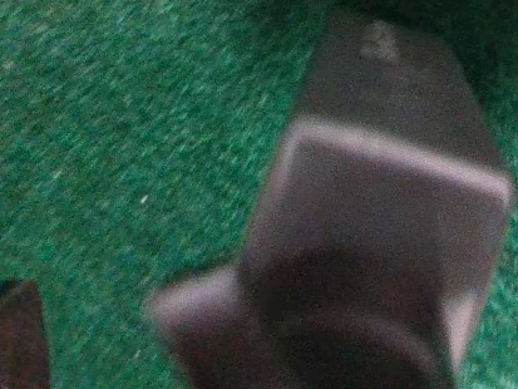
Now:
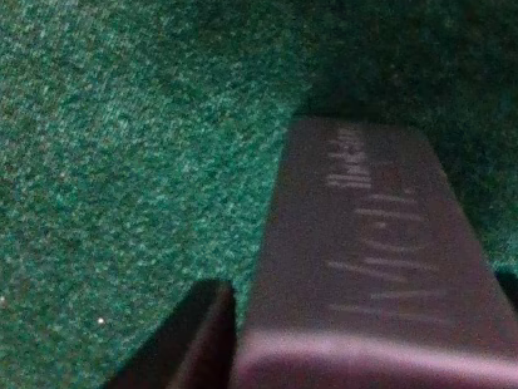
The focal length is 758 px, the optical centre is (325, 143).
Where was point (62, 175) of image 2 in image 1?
[117, 62]
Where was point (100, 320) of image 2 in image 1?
[143, 199]
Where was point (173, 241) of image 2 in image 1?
[212, 129]
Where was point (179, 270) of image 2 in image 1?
[216, 156]
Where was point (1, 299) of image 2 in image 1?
[56, 175]
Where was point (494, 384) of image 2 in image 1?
moved
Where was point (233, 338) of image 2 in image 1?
on the gripper
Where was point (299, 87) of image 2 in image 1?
out of view
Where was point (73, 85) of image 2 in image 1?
out of view
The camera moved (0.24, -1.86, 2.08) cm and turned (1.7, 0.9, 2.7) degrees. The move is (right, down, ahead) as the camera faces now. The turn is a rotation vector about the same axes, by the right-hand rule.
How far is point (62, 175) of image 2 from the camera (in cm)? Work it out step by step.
Match in image 1: (117, 62)
Lens distortion: small
Corrected for the turn = (117, 62) rotated by (-1.7, -0.9, -2.7) degrees = (102, 95)
Disparity in y = 95 - 175 = -80 px
Pixels from centre = 95 - 143 = -48 px
Depth = (focal length * move down - pixels from centre * move ahead) / disparity = (758 * (-1.86) - (-48) * 2.08) / (-80) = (-1409.88 - (-99.84)) / (-80) = -1310.04 / (-80) = 16.4 cm
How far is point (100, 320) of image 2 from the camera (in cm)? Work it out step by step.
Match in image 1: (143, 199)
Lens distortion: small
Corrected for the turn = (143, 199) rotated by (-1.7, -0.9, -2.7) degrees = (133, 231)
Disparity in y = 231 - 320 = -89 px
Pixels from centre = 231 - 143 = 88 px
Depth = (focal length * move down - pixels from centre * move ahead) / disparity = (758 * (-1.86) - 88 * 2.08) / (-89) = (-1409.88 - 183.04) / (-89) = -1592.92 / (-89) = 17.9 cm
